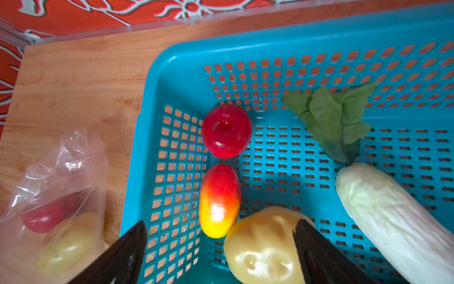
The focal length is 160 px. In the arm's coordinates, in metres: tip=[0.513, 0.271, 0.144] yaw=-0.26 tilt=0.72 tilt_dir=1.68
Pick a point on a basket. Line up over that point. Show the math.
Basket: pixel (393, 47)
Where the gripper would land: (247, 197)
Error right in the image ≈ 0.115 m
Error up in the image ≈ 0.107 m
Image right, in the arm's axes = (cos(yaw), sin(yaw)) = (cos(-0.26), sin(-0.26)) = (0.966, -0.257)
Image up, in the arm's axes = (-sin(yaw), cos(yaw)) = (0.257, 0.966)
Move = error right × image right + error up × image up = 0.115 × (0.966, -0.257) + 0.107 × (0.257, 0.966) = (0.139, 0.074) m
Target = tip + move = (0.513, 0.271) + (0.139, 0.074) = (0.652, 0.345) m
Length of the move = √(0.139² + 0.074²) = 0.157 m
Lined up already (within 0.02 m)? 0.157 ≥ 0.02, so no
